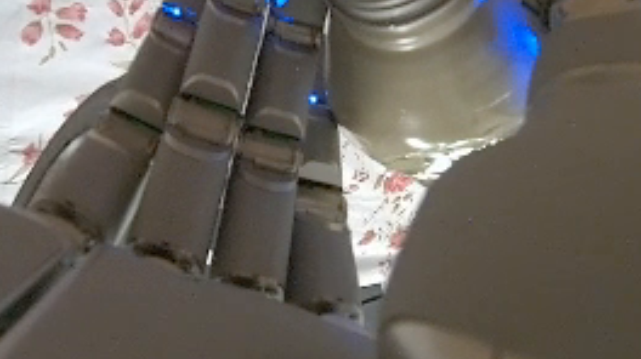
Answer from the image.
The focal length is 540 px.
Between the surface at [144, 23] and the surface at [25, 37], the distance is 109mm.
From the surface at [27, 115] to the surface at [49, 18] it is 94mm.
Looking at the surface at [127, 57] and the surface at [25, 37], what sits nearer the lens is the surface at [25, 37].
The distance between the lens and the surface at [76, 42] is 482mm.
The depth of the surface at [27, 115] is 496mm.
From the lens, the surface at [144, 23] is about 514mm away.
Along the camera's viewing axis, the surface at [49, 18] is 457mm out.
